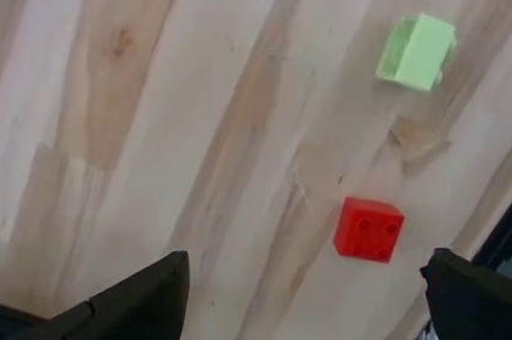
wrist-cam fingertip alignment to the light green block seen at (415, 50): 5.8 cm to the right / 5.8 cm up
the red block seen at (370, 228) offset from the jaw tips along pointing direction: 10.9 cm
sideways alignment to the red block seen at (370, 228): 4.7 cm to the right
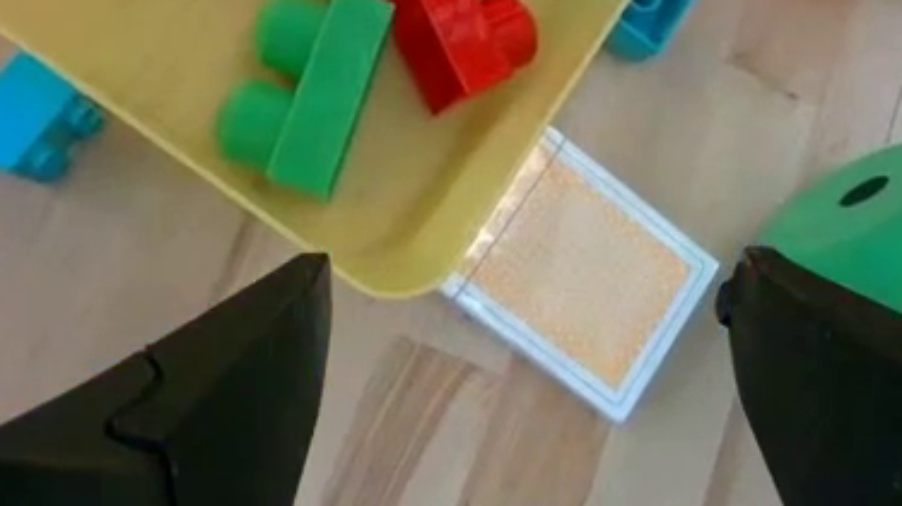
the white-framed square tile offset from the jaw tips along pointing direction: 13.5 cm
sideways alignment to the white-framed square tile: 3.2 cm to the right
